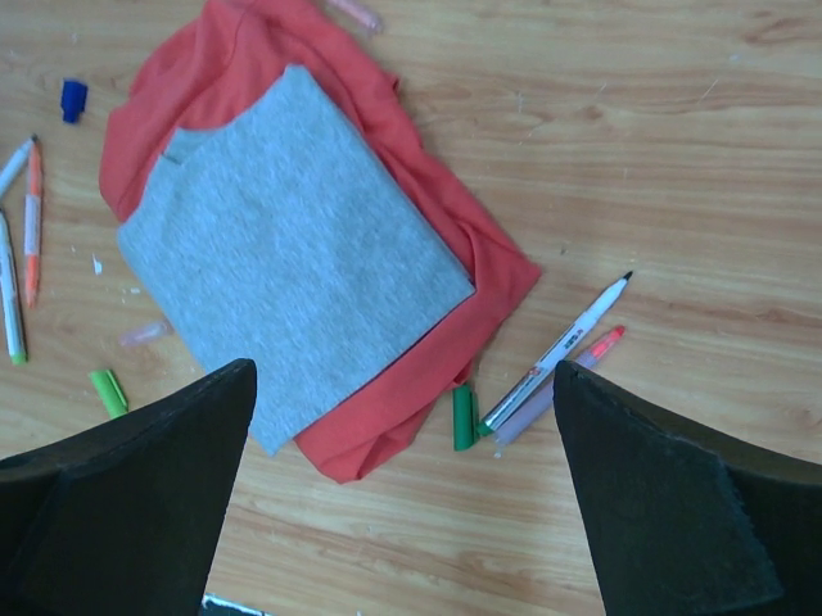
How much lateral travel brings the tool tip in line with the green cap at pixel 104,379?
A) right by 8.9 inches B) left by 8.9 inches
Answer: B) left by 8.9 inches
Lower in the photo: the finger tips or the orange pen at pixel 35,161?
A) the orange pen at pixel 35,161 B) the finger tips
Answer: B) the finger tips
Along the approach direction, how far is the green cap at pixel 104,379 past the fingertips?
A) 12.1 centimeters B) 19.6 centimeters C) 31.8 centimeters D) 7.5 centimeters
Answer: A) 12.1 centimeters
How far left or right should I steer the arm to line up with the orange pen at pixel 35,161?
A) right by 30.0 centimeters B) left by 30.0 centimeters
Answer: B) left by 30.0 centimeters
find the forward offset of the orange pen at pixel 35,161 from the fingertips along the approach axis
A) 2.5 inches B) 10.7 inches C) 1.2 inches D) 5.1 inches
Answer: B) 10.7 inches
